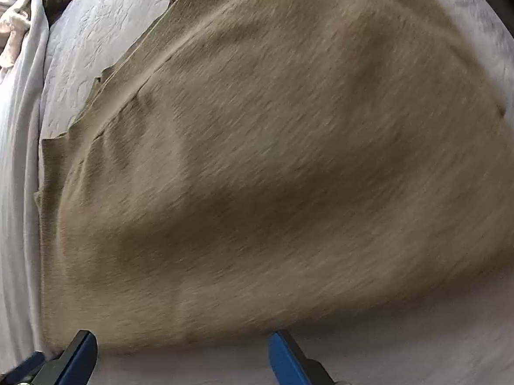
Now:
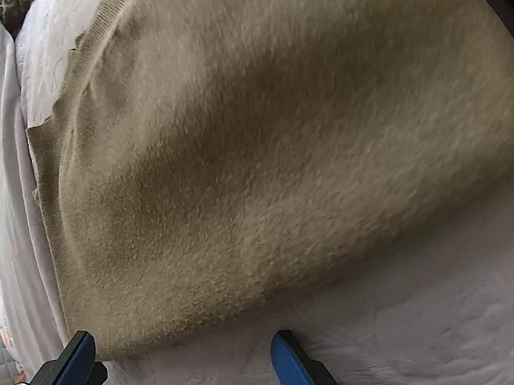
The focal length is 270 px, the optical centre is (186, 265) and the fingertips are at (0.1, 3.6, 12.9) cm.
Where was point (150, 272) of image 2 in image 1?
[117, 300]
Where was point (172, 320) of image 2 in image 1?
[126, 338]
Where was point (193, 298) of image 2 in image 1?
[142, 328]
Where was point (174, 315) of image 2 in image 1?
[127, 336]
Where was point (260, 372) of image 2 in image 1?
out of view
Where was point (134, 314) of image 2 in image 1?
[99, 326]
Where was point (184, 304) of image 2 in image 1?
[136, 331]
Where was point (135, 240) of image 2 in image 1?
[111, 274]
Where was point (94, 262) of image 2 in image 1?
[77, 277]
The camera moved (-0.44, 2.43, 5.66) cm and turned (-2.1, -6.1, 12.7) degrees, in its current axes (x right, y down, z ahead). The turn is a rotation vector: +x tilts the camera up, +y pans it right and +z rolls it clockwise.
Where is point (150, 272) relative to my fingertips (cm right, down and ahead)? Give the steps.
Match in image 1: (117, 300)
Lens distortion: too large to triangulate
Depth ≈ 15.2 cm
Right of the camera = (x − centre x) × depth ÷ focal length = (150 − 186) × 15.2 ÷ 270 = -2.0 cm
Down from the camera = (y − centre y) × depth ÷ focal length = (272 − 265) × 15.2 ÷ 270 = 0.4 cm
From the fingertips = (right, down, depth) − fingertips = (-2.0, 0.4, 15.2) − (0.1, 3.6, 12.9) = (-2.1, -3.2, 2.3) cm
Between the fingers? no
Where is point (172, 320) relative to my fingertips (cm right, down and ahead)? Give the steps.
Match in image 1: (126, 338)
Lens distortion: too large to triangulate
Depth ≈ 13.8 cm
Right of the camera = (x − centre x) × depth ÷ focal length = (172 − 186) × 13.8 ÷ 270 = -0.7 cm
Down from the camera = (y − centre y) × depth ÷ focal length = (320 − 265) × 13.8 ÷ 270 = 2.8 cm
From the fingertips = (right, down, depth) − fingertips = (-0.7, 2.8, 13.8) − (0.1, 3.6, 12.9) = (-0.8, -0.8, 0.9) cm
Between the fingers? maybe
